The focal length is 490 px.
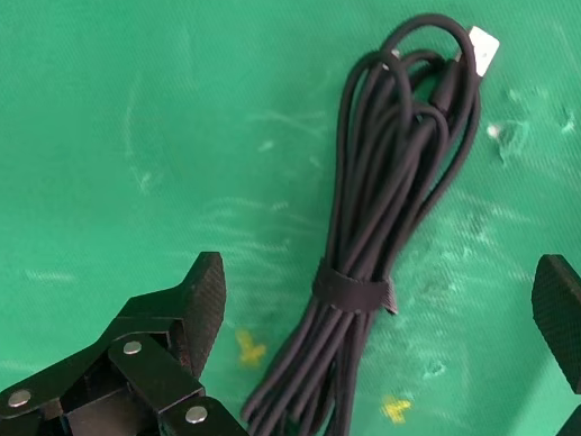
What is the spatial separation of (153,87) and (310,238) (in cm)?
8.1

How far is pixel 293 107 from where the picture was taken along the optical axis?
18.4 centimetres

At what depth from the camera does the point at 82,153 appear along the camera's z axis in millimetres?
198

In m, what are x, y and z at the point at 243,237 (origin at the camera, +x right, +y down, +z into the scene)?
(-0.018, 0.008, 0.194)

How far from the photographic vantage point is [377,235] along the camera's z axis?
16.5 cm

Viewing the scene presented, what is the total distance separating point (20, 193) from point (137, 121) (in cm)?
5.5

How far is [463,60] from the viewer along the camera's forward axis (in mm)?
162

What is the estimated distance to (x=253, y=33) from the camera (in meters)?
0.182

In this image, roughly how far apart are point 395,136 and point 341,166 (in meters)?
0.023

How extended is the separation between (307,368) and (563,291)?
0.317ft

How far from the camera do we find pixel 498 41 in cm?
16.9

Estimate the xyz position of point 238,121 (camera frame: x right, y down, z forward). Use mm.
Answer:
(-18, -36, 187)

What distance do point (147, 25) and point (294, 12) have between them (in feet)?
0.176

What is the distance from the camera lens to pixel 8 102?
19.9cm

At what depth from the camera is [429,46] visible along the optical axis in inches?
6.80

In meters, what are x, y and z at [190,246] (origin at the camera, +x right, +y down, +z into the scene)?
(-0.038, 0.011, 0.197)

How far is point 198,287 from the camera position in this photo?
0.446 ft

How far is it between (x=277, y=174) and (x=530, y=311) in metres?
0.113
